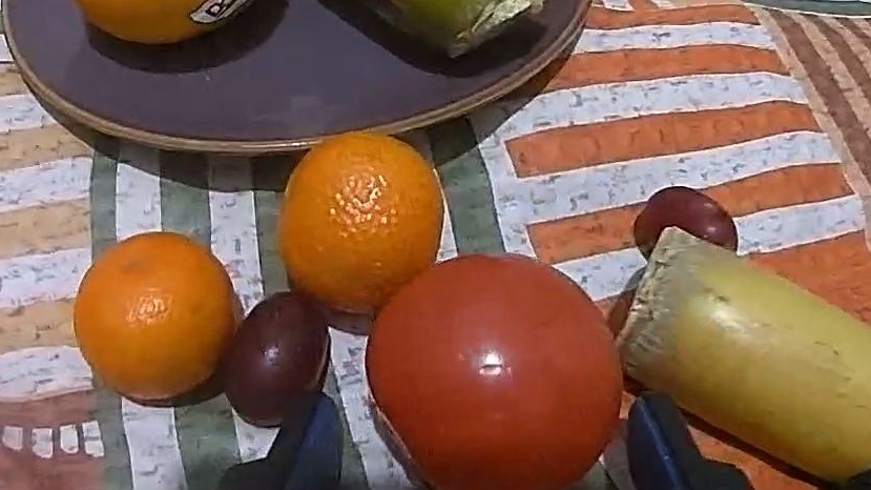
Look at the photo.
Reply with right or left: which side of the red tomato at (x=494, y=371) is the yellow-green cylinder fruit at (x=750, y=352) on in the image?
Right

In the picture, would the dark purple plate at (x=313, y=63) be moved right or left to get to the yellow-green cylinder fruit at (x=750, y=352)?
Right

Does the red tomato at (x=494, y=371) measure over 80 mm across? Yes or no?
No

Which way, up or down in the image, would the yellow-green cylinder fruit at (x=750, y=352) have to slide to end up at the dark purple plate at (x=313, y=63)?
Up

